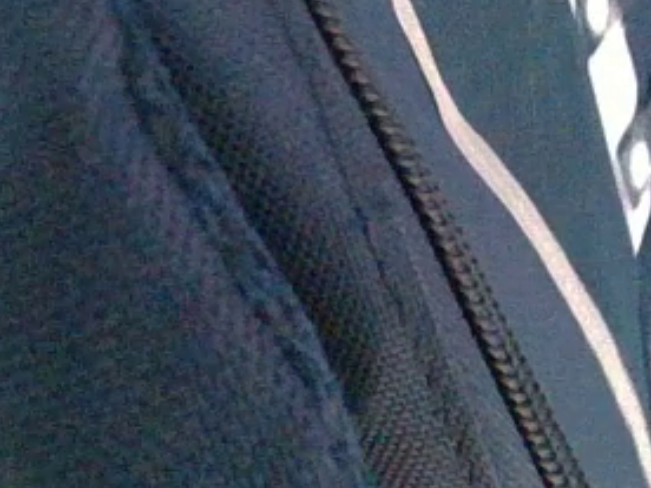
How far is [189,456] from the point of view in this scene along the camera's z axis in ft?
0.198

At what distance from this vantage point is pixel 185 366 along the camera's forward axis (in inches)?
2.44

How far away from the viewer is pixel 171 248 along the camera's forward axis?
64 millimetres

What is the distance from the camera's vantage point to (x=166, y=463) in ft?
0.197

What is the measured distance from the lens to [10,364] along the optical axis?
0.061 meters
